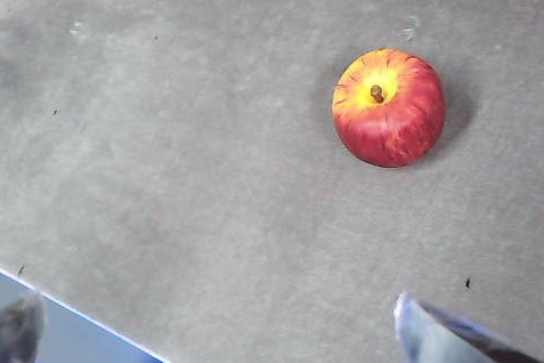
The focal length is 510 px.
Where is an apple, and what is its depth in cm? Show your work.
Location: (389, 106)
Edges: (388, 48), (388, 166)
Apparent size = 166 - 48 = 118 px
True size ~ 7.4 cm
Distance = focal length * true size / apparent size = 510 * 7.4 / 118 = 32.0 cm
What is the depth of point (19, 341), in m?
0.11
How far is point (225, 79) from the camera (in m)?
0.44
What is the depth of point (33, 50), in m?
0.55
